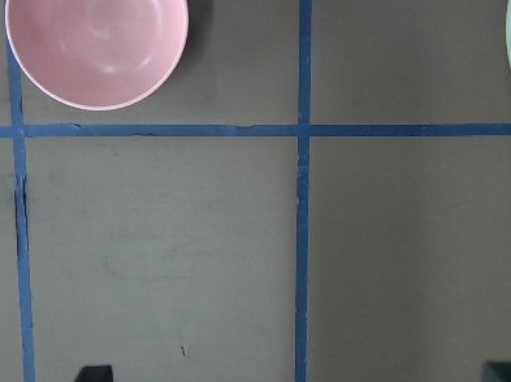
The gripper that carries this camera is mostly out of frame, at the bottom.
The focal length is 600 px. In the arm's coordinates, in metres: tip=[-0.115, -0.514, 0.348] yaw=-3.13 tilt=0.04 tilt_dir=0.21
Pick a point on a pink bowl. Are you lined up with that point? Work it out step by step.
Pink bowl: at (96, 7)
Spot straight below the gripper: (278, 183)
Gap right in the image ≈ -0.145 m
Gap up in the image ≈ 0.145 m
Image right, in the arm's axes = (cos(yaw), sin(yaw)) = (cos(-3.13), sin(-3.13)) = (-1.000, -0.012)
Image up, in the arm's axes = (-sin(yaw), cos(yaw)) = (0.012, -1.000)
Move = gap right × image right + gap up × image up = -0.145 × (-1.000, -0.012) + 0.145 × (0.012, -1.000) = (0.147, -0.143) m
Target = tip + move = (-0.115, -0.514) + (0.147, -0.143) = (0.032, -0.657) m
Distance to move = √(0.147² + (-0.143)²) = 0.205 m
Lined up (within 0.02 m)? 0.205 ≥ 0.02, so no
